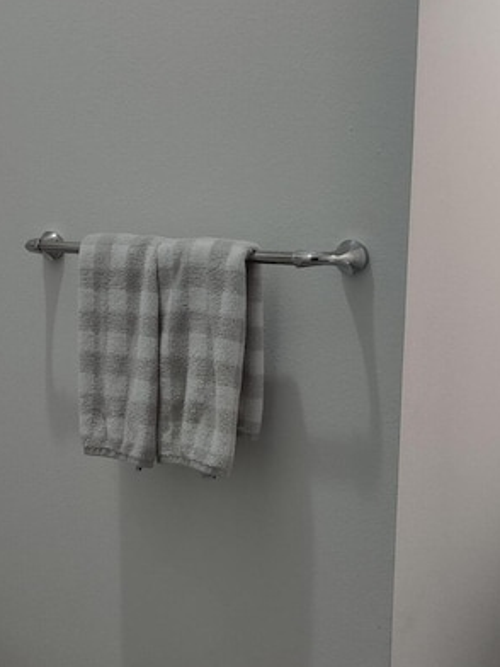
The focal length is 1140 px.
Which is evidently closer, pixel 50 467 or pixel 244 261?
pixel 244 261

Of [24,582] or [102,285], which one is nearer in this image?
[102,285]

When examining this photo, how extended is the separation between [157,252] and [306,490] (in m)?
0.42

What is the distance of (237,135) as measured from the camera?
172 centimetres

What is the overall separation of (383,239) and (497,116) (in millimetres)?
329

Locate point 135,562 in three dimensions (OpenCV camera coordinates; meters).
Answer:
(-0.20, 0.39, 1.92)

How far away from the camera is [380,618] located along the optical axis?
5.36ft

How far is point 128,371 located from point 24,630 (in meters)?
0.66

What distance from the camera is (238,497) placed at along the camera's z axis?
1.77 metres

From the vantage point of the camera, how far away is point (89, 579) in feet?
6.55

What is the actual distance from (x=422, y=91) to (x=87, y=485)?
0.88m

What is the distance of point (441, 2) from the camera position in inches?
62.6

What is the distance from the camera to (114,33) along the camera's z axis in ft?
6.07

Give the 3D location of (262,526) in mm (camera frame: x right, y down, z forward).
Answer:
(20, 300, 1747)

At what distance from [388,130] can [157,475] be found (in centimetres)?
68

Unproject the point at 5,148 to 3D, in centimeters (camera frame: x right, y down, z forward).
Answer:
(-42, -31, 202)

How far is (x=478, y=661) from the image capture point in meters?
1.90

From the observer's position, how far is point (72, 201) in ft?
6.35

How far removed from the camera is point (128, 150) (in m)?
1.85

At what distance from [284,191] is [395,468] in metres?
0.43
